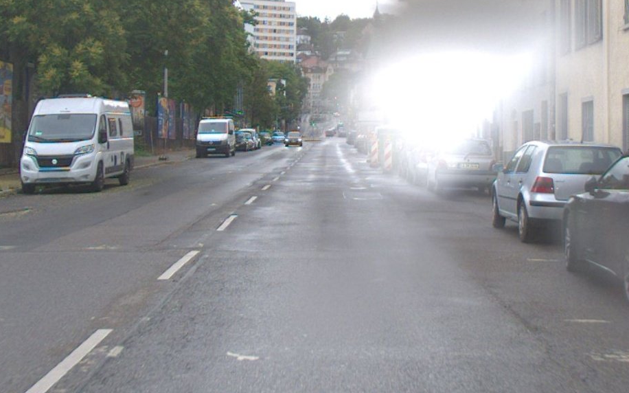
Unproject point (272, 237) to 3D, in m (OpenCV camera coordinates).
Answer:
(-0.60, 0.56, 16.32)

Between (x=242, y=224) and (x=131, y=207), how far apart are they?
209 inches

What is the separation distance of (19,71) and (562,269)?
1140 inches

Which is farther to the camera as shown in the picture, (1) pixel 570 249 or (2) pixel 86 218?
(2) pixel 86 218

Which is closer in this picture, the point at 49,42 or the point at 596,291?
the point at 596,291

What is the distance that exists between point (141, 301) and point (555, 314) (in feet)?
11.9

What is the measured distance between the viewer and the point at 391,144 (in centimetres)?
4354

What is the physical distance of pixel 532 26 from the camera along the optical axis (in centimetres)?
3979

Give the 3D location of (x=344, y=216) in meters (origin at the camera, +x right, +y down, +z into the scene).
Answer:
(0.52, 0.33, 19.28)

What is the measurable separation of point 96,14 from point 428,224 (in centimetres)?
1889

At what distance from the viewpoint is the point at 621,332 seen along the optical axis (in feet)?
28.2

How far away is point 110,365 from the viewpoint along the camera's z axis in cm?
744

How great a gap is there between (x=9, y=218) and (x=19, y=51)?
1892 centimetres

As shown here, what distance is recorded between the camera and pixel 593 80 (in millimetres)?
31405

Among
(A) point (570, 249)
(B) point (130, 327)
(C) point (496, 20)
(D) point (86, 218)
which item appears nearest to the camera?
(B) point (130, 327)

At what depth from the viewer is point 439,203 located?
930 inches

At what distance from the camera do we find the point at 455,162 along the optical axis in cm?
2812

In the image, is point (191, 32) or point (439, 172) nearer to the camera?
point (439, 172)

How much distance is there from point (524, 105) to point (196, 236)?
27.2m

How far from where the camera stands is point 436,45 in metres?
76.1

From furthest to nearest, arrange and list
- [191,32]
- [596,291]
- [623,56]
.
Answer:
[191,32], [623,56], [596,291]

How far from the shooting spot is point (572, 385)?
22.7 feet

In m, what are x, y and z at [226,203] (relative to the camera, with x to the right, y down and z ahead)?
(-1.81, 0.13, 22.94)
